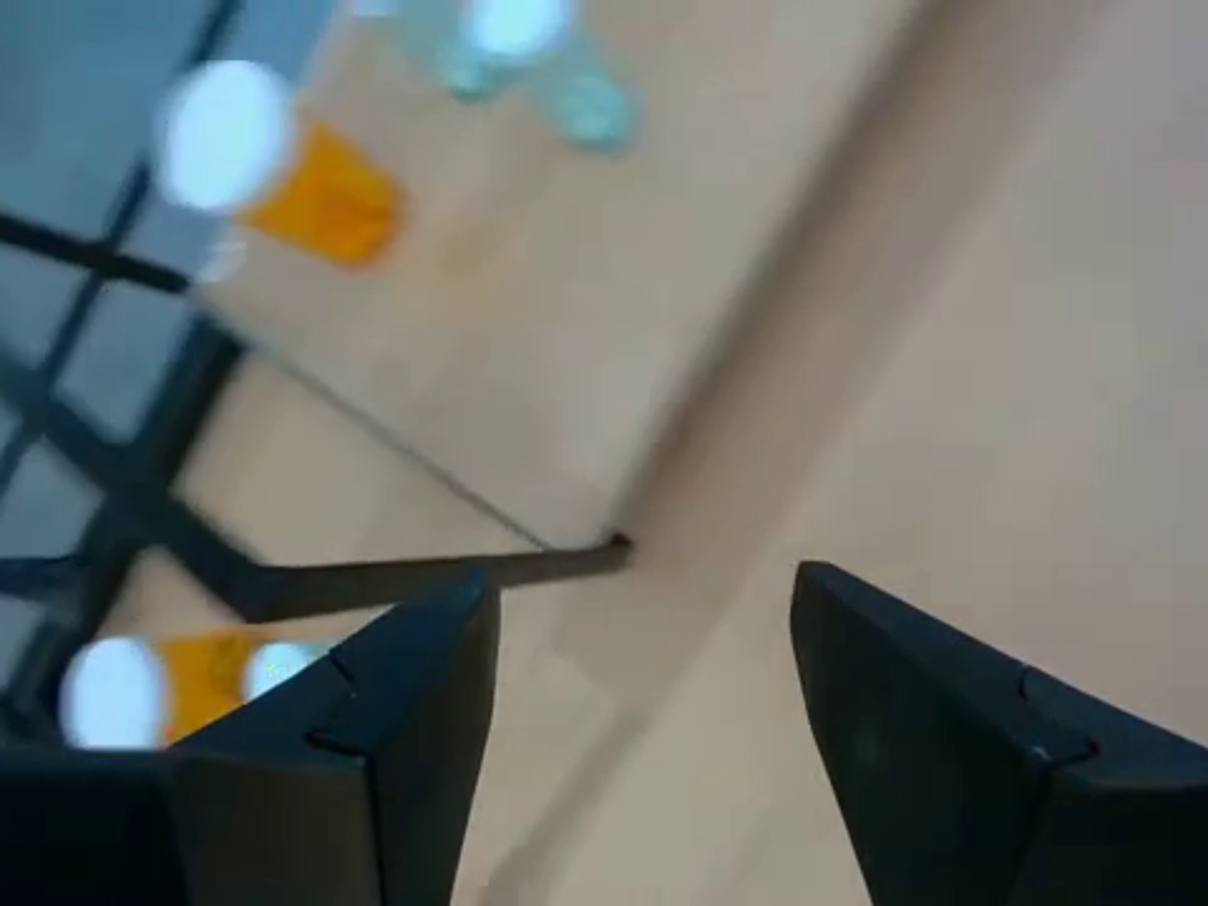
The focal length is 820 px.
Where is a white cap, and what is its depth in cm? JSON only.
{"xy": [225, 142], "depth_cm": 23.4}
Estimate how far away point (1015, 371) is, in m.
0.25
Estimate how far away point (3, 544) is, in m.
1.76
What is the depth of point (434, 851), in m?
0.07
